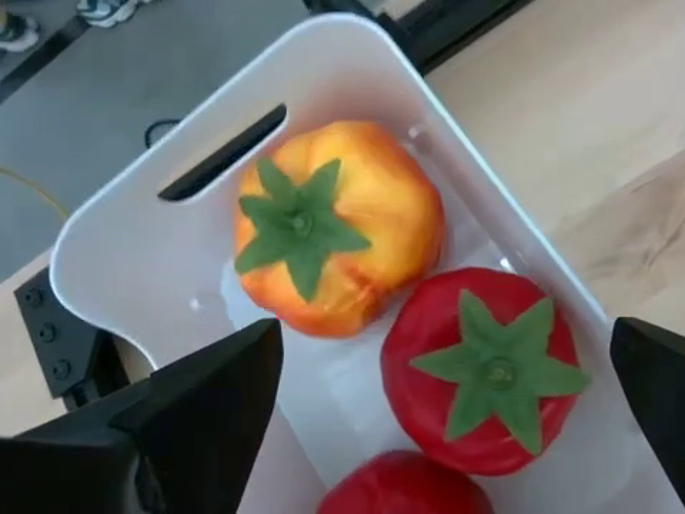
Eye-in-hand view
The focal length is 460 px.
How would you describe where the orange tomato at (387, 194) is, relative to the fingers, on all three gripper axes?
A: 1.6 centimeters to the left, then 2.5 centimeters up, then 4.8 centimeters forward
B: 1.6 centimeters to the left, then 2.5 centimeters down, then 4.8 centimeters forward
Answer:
A
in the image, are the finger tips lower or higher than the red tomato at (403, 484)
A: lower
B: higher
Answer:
B
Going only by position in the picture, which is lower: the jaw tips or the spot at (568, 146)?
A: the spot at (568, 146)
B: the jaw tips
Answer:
B
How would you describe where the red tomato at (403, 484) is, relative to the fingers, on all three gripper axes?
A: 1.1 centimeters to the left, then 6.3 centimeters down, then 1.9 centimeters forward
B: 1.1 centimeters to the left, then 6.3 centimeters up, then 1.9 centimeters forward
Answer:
A
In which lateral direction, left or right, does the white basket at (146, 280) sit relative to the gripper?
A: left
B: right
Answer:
A
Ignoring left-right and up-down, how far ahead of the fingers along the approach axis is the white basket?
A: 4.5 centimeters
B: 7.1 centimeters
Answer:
B
